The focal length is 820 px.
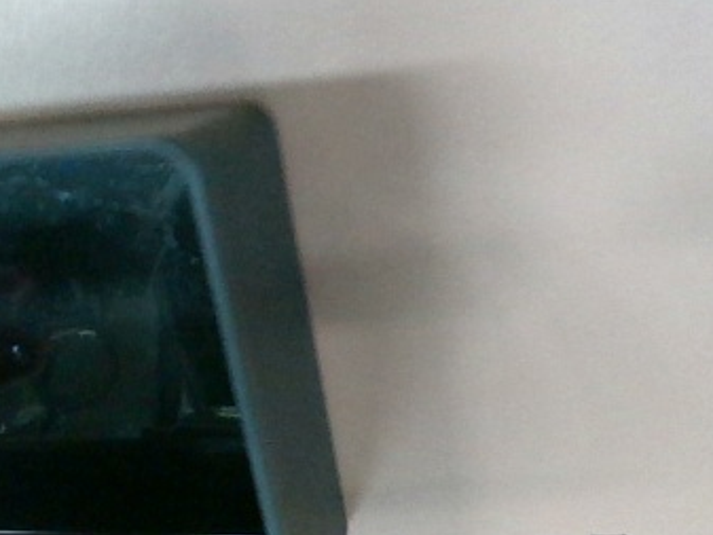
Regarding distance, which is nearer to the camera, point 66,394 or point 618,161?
point 618,161

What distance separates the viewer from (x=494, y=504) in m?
0.378

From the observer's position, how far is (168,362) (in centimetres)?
35.2

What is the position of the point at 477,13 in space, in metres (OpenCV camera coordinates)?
(0.044, -0.093, 0.296)

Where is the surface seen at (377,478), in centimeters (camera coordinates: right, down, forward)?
(1.0, 9.9, 38.7)

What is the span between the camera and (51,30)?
0.331m

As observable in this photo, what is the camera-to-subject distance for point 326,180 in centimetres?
33.3

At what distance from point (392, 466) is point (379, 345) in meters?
0.063

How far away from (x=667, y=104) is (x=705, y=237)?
0.055m

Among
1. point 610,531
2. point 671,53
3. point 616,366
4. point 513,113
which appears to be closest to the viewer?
point 671,53

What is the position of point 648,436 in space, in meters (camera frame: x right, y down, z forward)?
(0.126, 0.073, 0.347)

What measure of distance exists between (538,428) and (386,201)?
121 millimetres

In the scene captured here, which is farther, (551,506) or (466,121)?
(551,506)

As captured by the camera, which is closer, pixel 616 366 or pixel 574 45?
pixel 574 45

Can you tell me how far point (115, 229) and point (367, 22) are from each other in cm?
12.9

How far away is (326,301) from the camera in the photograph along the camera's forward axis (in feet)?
1.160

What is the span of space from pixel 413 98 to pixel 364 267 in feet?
0.245

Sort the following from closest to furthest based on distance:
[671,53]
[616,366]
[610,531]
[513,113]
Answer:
[671,53] → [513,113] → [616,366] → [610,531]

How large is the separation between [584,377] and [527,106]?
118 mm

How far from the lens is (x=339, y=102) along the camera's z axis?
31.9cm

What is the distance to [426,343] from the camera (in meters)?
0.353

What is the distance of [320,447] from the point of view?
0.337 metres

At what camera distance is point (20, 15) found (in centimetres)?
33.1
